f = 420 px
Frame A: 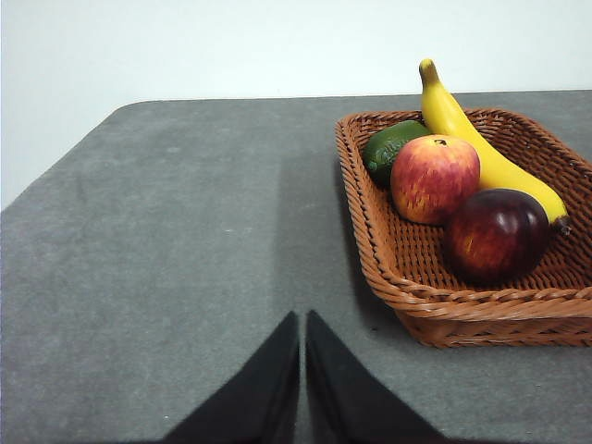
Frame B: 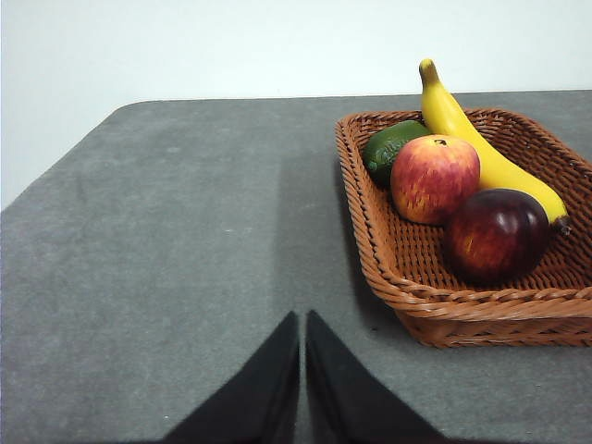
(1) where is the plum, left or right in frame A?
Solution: right
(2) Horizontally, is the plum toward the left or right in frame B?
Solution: right
